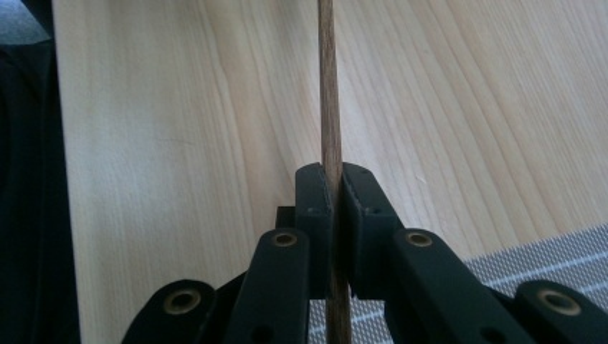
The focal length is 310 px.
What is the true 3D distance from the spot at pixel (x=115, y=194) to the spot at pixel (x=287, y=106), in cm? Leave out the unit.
9.7
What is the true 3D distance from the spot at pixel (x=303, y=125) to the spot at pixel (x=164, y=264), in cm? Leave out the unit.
9.6
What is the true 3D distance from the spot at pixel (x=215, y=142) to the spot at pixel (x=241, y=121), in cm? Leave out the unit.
1.8
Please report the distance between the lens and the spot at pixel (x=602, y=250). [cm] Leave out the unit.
15.2
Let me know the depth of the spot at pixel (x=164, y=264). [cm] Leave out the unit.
14.5
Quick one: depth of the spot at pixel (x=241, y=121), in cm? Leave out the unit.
16.6
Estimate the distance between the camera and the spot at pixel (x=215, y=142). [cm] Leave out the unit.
16.2
